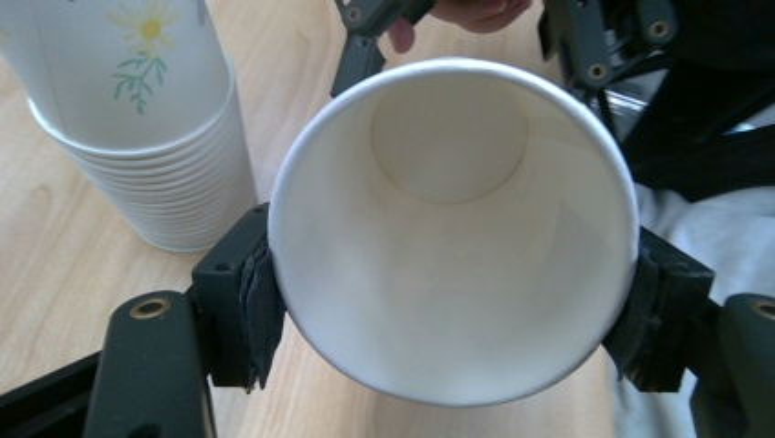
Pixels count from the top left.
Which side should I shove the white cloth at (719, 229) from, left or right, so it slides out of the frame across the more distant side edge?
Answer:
Right.
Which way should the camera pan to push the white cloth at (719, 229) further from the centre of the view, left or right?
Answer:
Left.
